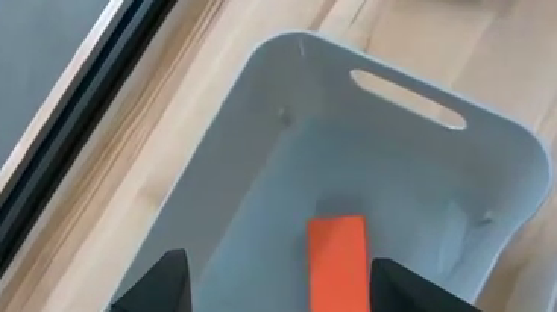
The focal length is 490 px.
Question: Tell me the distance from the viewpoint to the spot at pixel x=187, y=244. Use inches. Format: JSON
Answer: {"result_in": 10.1}

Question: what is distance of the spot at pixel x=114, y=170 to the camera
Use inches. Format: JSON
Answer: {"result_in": 12.3}

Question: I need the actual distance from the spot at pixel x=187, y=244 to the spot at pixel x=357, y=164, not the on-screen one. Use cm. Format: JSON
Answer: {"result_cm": 10.6}

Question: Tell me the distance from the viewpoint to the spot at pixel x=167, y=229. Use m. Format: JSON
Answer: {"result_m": 0.226}

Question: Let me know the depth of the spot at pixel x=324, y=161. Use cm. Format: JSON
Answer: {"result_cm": 28.9}

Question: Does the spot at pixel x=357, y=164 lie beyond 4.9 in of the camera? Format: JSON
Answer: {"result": true}

